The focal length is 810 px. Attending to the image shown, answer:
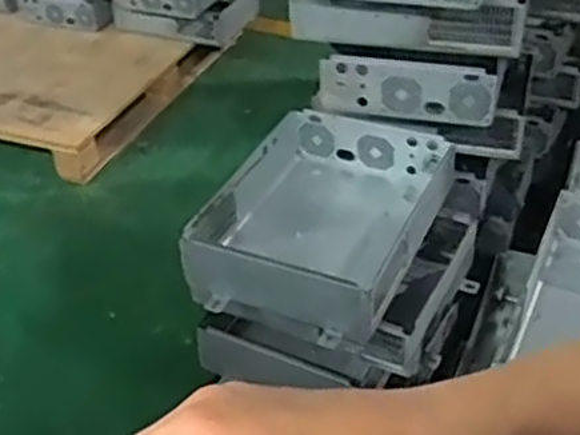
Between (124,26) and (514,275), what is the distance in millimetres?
1594

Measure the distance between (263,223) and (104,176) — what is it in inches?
36.26

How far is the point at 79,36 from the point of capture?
2.527 meters

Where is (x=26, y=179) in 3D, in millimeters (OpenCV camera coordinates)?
(-733, -106, 2283)

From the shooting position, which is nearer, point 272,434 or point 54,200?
point 272,434

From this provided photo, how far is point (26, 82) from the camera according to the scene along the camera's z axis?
2355 mm

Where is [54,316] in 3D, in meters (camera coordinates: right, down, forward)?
(-0.528, 0.223, 1.838)

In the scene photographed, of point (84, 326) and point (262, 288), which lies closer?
point (262, 288)

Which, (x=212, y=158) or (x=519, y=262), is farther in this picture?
(x=212, y=158)

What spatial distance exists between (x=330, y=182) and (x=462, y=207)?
24.6 cm

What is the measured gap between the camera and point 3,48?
2.524 m

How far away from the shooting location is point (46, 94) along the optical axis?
229.7 centimetres

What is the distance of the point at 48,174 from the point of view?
89.59 inches

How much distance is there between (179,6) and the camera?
2.473m

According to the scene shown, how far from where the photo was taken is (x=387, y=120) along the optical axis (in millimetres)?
1439

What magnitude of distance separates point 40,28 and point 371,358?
178.4cm

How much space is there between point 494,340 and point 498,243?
0.303 metres

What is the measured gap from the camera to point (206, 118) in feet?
8.224

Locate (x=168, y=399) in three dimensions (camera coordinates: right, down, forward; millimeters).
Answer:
(-253, 379, 1700)

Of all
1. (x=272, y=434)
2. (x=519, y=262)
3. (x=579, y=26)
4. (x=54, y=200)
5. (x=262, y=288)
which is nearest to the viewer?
(x=272, y=434)

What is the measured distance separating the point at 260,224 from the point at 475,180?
16.77 inches

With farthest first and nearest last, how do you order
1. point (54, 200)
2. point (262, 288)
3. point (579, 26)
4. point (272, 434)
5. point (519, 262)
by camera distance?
point (54, 200) > point (579, 26) > point (519, 262) > point (262, 288) > point (272, 434)

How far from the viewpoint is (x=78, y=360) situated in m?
1.794
